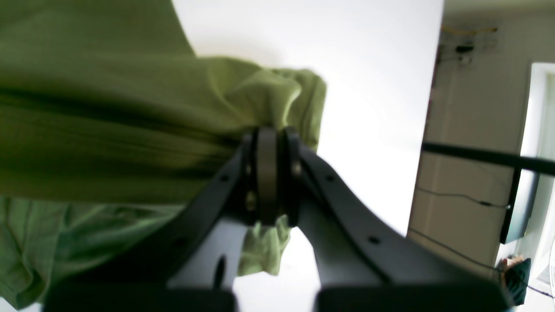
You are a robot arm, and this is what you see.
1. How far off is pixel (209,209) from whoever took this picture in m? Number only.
0.07
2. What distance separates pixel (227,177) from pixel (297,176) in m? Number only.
0.03
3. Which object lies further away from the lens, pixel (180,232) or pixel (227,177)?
pixel (227,177)
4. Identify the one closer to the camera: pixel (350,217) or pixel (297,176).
pixel (350,217)
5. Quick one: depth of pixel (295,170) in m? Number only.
0.09
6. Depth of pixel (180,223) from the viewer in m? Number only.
0.06
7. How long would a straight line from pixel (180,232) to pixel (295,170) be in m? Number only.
0.05
